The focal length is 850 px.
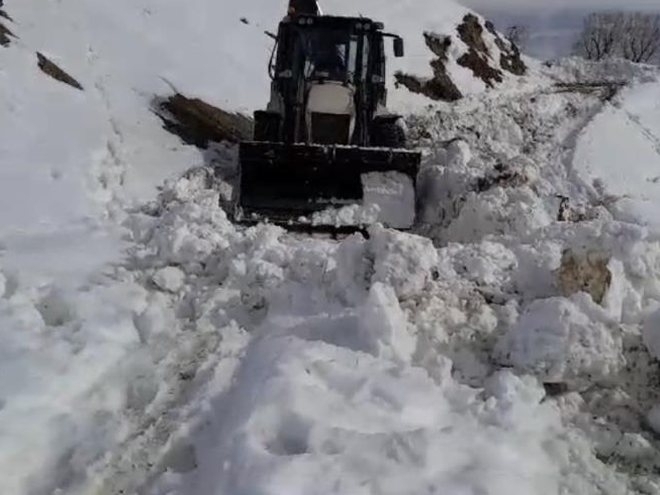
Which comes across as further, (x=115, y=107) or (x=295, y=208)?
(x=115, y=107)

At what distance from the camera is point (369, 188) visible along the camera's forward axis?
9.56 metres

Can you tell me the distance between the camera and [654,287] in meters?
5.68

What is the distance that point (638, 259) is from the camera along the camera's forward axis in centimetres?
571

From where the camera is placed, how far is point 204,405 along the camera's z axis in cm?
471

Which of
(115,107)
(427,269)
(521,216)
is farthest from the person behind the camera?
(115,107)

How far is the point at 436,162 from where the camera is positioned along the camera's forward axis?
36.0ft

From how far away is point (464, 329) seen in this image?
5.30m

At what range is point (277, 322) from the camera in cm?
564

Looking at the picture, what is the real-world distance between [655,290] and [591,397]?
1253 millimetres

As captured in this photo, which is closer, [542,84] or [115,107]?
[115,107]

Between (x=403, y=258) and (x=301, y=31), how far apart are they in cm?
647

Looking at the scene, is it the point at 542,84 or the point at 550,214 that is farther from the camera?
the point at 542,84

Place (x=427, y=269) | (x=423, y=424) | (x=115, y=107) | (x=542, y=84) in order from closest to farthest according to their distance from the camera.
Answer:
(x=423, y=424) → (x=427, y=269) → (x=115, y=107) → (x=542, y=84)

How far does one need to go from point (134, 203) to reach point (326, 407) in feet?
15.7

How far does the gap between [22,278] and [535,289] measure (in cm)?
353

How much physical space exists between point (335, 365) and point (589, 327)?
149 centimetres

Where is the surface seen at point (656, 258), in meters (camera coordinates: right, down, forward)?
(2.24, 0.07, 5.79)

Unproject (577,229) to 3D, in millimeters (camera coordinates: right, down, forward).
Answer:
(1914, -137, 6514)

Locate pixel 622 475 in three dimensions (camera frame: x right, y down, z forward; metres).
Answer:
(1.47, 1.14, 4.25)

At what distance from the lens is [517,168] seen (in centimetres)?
950

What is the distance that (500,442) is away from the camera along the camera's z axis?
13.7 feet

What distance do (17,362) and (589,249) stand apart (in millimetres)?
3662
